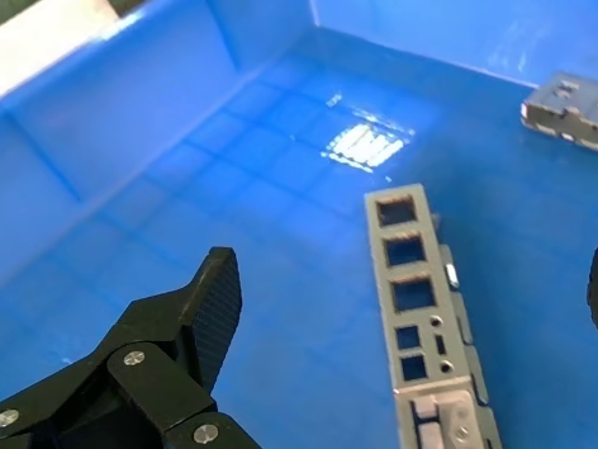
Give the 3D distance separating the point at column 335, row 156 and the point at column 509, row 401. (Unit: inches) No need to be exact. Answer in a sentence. The point at column 335, row 156 and the point at column 509, row 401 are 6 in apart.
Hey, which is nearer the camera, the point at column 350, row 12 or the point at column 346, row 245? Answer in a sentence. Of the point at column 350, row 12 and the point at column 346, row 245, nearest the camera position is the point at column 346, row 245.
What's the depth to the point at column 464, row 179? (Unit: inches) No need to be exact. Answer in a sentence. The estimated depth of the point at column 464, row 179 from the camera is 10 in.
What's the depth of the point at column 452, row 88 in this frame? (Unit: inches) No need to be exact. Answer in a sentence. The point at column 452, row 88 has a depth from the camera of 12 in.
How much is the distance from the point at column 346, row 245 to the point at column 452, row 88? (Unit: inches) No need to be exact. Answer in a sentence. Taking depth into account, the point at column 346, row 245 and the point at column 452, row 88 are 5 in apart.
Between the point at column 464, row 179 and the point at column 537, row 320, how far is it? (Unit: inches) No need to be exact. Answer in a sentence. Going straight from the point at column 537, row 320 to the point at column 464, row 179 covers 3 in.
